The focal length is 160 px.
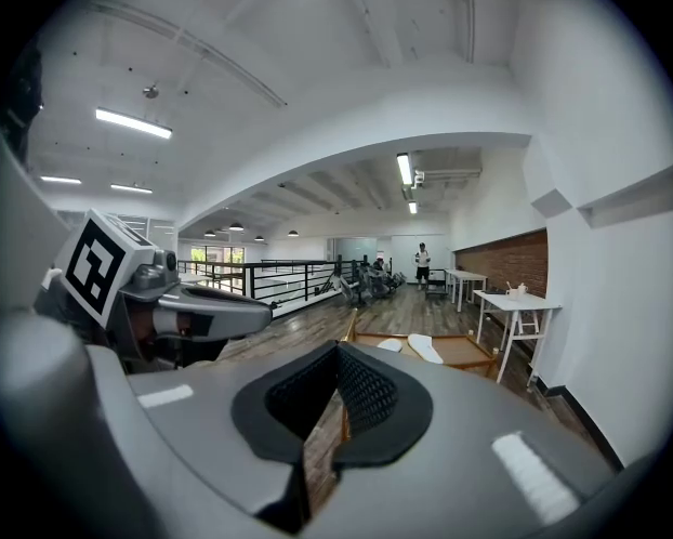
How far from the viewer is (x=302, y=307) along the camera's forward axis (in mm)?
3477

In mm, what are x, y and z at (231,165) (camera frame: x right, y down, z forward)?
(-2009, -1953, 2441)

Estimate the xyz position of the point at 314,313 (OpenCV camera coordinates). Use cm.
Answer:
(-44.3, 87.9, 321.1)

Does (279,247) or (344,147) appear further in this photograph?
(279,247)

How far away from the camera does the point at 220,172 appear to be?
2.660 m

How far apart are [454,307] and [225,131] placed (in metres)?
6.149

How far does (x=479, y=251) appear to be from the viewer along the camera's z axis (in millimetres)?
3002

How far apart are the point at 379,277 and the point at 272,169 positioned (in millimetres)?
3362

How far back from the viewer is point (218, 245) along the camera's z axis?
455.9 centimetres

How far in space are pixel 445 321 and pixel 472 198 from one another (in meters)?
2.799

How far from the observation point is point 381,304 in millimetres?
3793

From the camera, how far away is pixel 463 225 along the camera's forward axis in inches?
145.81

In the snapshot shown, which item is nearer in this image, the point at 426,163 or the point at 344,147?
the point at 344,147

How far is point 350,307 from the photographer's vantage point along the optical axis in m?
3.619

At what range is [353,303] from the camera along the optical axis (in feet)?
11.838

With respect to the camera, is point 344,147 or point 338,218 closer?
point 344,147

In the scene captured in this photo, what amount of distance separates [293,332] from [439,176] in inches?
154.87
